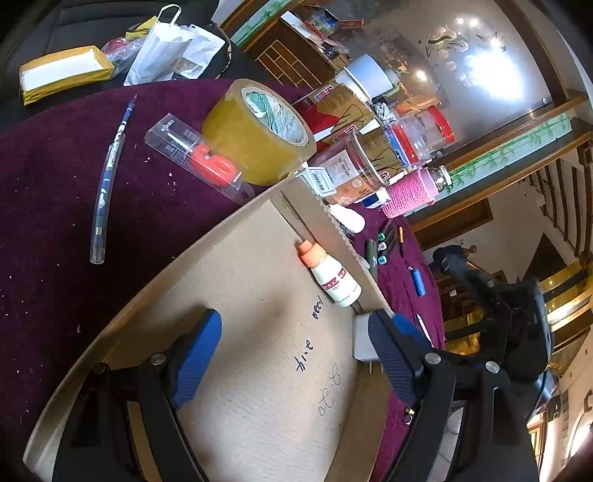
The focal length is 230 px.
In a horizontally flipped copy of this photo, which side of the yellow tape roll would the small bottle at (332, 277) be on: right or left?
left
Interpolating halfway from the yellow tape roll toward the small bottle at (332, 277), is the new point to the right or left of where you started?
right
